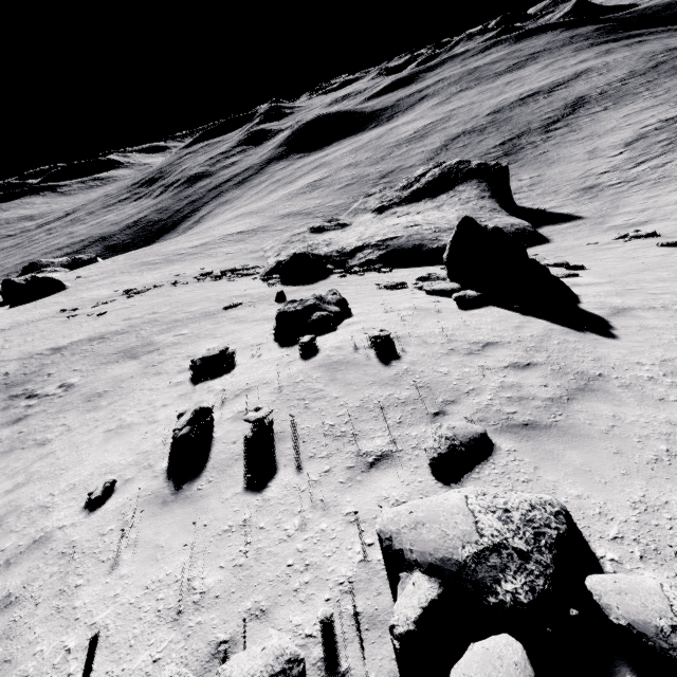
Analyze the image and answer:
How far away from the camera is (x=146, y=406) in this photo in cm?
946

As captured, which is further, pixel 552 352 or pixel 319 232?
pixel 319 232

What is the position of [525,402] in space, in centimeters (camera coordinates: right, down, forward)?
(321, 110, 581)

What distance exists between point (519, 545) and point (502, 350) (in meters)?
4.97

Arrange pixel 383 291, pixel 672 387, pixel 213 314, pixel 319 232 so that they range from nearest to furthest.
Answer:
pixel 672 387
pixel 383 291
pixel 213 314
pixel 319 232

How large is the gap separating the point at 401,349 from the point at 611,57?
340 ft

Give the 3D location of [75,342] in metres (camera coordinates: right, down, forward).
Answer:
(-14.23, 0.20, 18.33)

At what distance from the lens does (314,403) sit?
271 inches

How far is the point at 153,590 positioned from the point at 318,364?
5.01 m

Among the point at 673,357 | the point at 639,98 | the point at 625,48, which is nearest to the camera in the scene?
the point at 673,357

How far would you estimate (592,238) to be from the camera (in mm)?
21062

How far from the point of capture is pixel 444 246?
22.6 meters

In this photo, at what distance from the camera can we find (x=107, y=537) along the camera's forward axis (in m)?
5.16

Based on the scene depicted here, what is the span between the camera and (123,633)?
3.65 m

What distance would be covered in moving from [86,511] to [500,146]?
6459 cm

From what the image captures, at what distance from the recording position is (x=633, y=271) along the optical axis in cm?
1298

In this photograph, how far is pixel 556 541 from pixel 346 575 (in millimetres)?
2170

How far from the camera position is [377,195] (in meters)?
42.6

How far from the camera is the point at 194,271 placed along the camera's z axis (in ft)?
114

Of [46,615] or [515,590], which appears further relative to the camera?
[46,615]

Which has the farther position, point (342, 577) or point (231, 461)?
point (231, 461)

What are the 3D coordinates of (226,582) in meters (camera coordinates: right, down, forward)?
(-1.29, 2.81, 3.90)

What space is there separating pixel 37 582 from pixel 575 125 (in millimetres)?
66987
